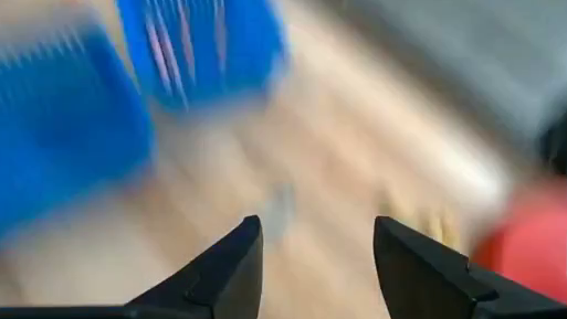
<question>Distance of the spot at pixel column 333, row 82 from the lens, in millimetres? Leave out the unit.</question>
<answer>322</answer>
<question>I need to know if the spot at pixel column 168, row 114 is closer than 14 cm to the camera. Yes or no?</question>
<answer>No</answer>
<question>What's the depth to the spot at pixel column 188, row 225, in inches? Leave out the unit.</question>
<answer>10.1</answer>
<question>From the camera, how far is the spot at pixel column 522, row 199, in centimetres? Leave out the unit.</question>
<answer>26.5</answer>
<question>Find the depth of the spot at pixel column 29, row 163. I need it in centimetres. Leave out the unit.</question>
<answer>26.5</answer>
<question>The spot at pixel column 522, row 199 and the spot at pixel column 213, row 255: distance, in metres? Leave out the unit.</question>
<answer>0.272</answer>
